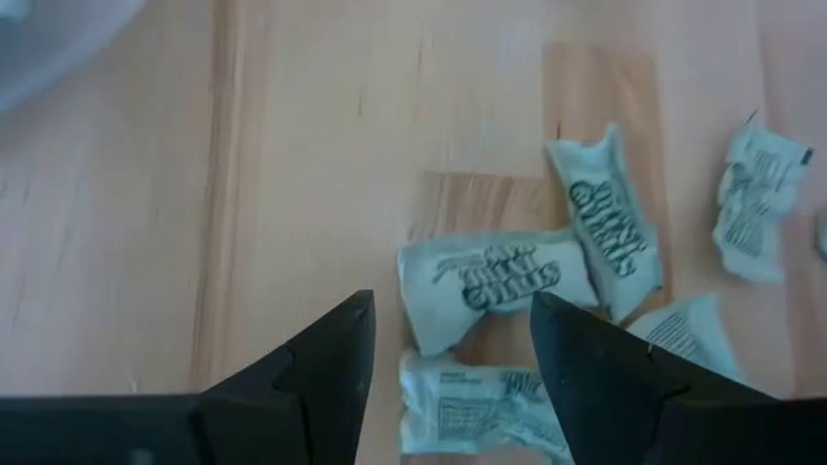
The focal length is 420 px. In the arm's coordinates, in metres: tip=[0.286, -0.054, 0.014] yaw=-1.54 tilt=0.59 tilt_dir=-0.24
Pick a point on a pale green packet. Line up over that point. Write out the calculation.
Pale green packet: pixel (472, 275)
Going straight down, the gripper lands at: (454, 309)
Offset right in the image ≈ 0.005 m
Offset up in the image ≈ 0.009 m
Image right, in the arm's axes = (cos(yaw), sin(yaw)) = (cos(-1.54), sin(-1.54)) = (0.031, -1.000)
Image up, in the arm's axes = (-sin(yaw), cos(yaw)) = (1.000, 0.031)
Move = offset right × image right + offset up × image up = 0.005 × (0.031, -1.000) + 0.009 × (1.000, 0.031) = (0.009, -0.005) m
Target = tip + move = (0.286, -0.054) + (0.009, -0.005) = (0.295, -0.059) m
Distance to move = √(0.009² + (-0.005)²) = 0.010 m
Lined up already (within 0.02 m)? 0.010 < 0.02, so yes
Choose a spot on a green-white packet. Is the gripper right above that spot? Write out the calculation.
Green-white packet: pixel (615, 231)
Going straight down, the gripper lands at: (454, 309)
Offset right in the image ≈ 0.053 m
Offset up in the image ≈ 0.024 m
Image right, in the arm's axes = (cos(yaw), sin(yaw)) = (cos(-1.54), sin(-1.54)) = (0.031, -1.000)
Image up, in the arm's axes = (-sin(yaw), cos(yaw)) = (1.000, 0.031)
Move = offset right × image right + offset up × image up = 0.053 × (0.031, -1.000) + 0.024 × (1.000, 0.031) = (0.026, -0.052) m
Target = tip + move = (0.286, -0.054) + (0.026, -0.052) = (0.312, -0.106) m
Distance to move = √(0.026² + (-0.052)²) = 0.058 m
Lined up (within 0.02 m)? 0.058 ≥ 0.02, so no
